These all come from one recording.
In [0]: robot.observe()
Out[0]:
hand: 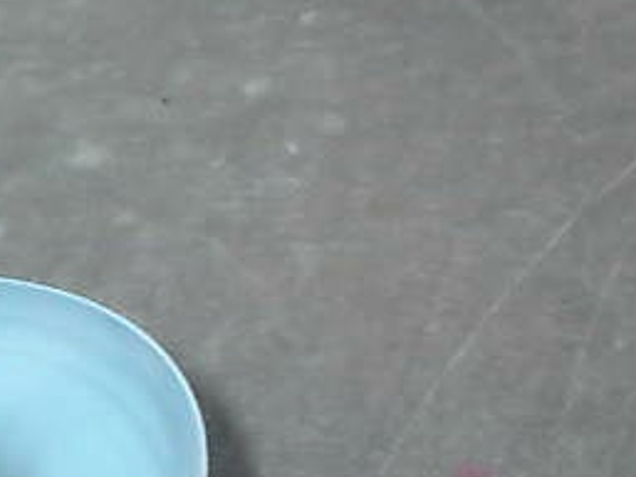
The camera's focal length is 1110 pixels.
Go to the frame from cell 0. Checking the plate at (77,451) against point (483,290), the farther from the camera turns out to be point (483,290).
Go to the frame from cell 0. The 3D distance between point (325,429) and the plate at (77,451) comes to 7.0 cm.
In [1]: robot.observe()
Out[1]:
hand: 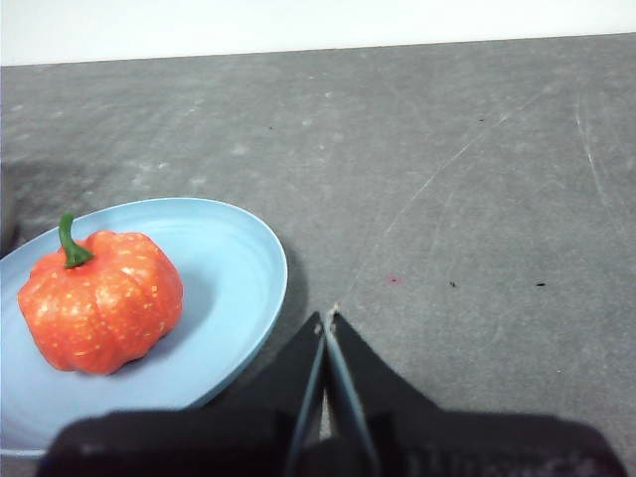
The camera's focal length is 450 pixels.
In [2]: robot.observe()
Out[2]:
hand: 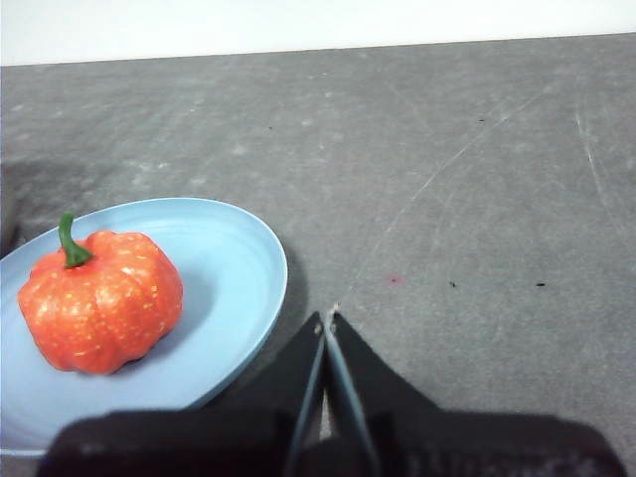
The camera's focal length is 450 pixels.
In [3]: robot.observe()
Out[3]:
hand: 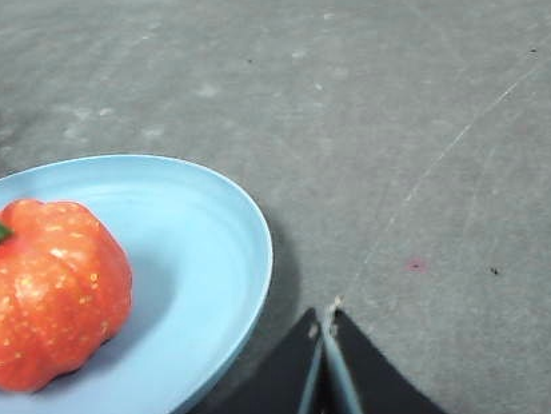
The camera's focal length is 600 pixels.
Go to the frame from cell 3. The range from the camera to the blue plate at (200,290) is 29.4 cm.
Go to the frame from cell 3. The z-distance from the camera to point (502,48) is 46.3 cm.
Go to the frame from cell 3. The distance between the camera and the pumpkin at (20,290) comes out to 23.4 cm.
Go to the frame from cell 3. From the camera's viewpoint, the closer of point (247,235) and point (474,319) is point (474,319).
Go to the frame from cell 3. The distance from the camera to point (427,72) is 44.7 cm.
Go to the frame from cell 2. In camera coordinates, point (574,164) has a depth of 38.7 cm.
